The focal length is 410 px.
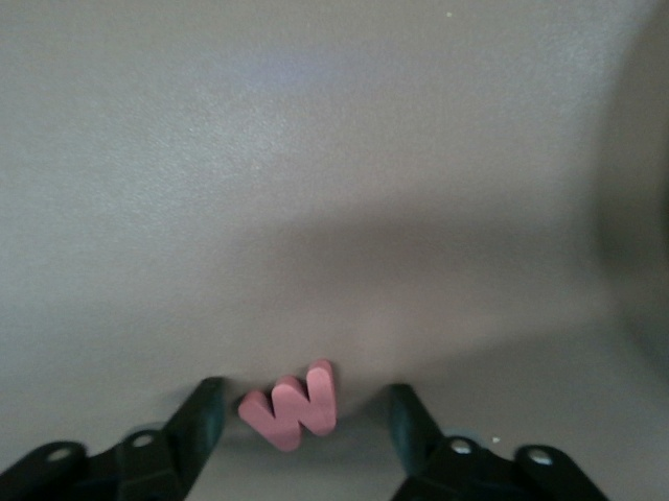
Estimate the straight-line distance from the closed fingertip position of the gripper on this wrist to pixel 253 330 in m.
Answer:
0.040

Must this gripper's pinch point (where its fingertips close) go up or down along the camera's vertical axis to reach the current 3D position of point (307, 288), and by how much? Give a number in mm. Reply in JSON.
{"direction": "up", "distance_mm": 47}

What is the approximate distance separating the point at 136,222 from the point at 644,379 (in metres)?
0.190

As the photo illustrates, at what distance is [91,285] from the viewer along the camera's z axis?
0.148 meters

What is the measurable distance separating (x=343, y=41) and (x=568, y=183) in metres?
0.089

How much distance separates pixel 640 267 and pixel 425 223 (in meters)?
0.075

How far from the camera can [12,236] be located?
0.147m

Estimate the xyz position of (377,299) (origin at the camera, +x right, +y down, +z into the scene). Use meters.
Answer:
(0.014, 0.017, 0.144)

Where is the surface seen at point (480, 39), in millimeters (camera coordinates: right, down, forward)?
(47, -70, 131)

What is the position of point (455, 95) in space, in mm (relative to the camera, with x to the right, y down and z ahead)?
(39, -52, 134)

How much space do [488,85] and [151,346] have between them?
0.151m

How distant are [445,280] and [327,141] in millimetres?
63

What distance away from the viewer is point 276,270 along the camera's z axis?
14.4cm

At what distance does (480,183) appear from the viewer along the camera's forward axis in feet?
0.449

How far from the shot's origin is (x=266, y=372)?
149 millimetres

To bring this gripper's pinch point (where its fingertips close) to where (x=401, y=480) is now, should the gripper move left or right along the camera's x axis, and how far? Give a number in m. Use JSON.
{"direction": "right", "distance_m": 0.035}

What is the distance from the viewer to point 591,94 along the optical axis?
13.1 cm

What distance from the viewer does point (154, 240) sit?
14.5 centimetres

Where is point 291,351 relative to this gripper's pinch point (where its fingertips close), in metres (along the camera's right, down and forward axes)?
(-0.006, -0.024, -0.016)

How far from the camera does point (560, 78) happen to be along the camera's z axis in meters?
0.131

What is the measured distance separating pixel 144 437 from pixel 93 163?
0.311ft

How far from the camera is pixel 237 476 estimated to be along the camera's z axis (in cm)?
15.5
